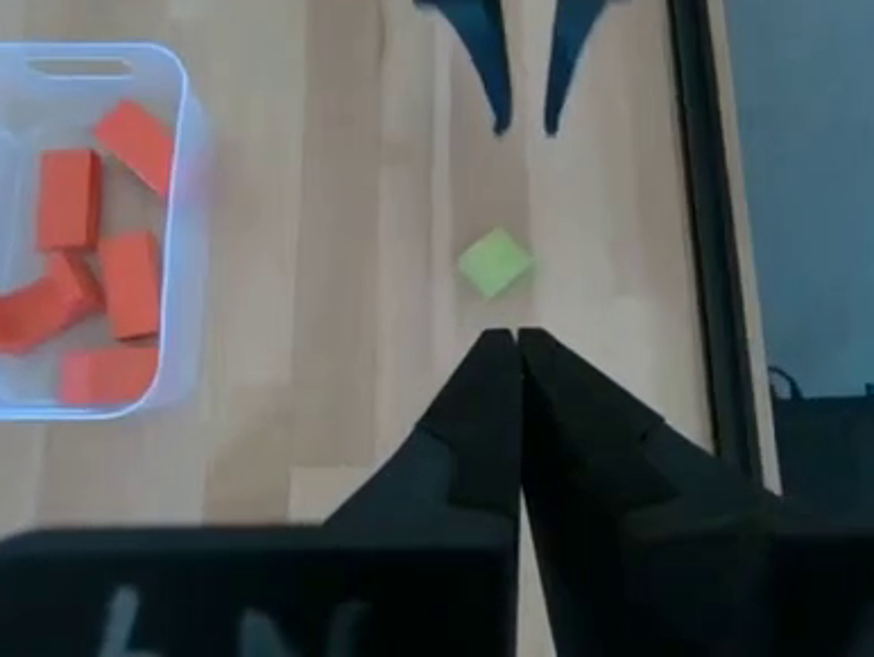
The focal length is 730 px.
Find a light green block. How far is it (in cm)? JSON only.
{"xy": [497, 261], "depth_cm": 44.7}
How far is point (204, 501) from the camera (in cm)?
41.1
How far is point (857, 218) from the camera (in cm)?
131.9
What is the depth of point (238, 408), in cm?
42.4
